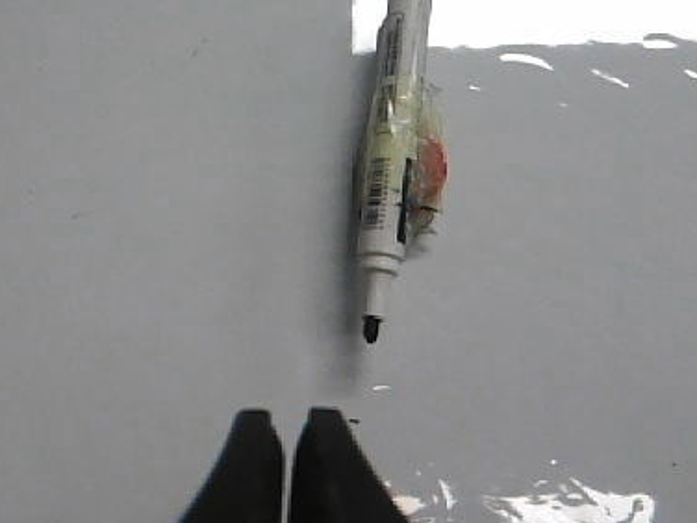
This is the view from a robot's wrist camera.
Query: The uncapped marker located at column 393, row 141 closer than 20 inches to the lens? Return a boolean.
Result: true
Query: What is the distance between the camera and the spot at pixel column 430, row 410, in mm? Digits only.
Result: 288
